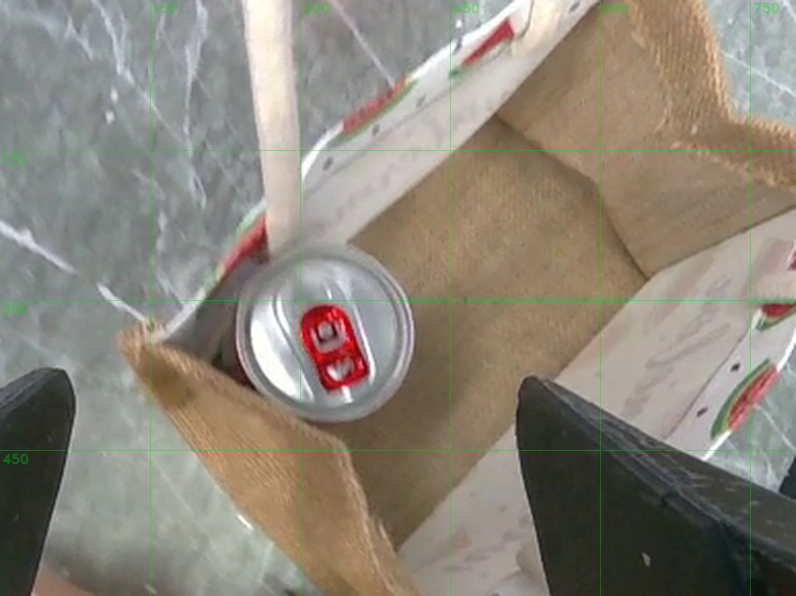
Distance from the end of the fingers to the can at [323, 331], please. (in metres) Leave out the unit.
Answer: 0.078
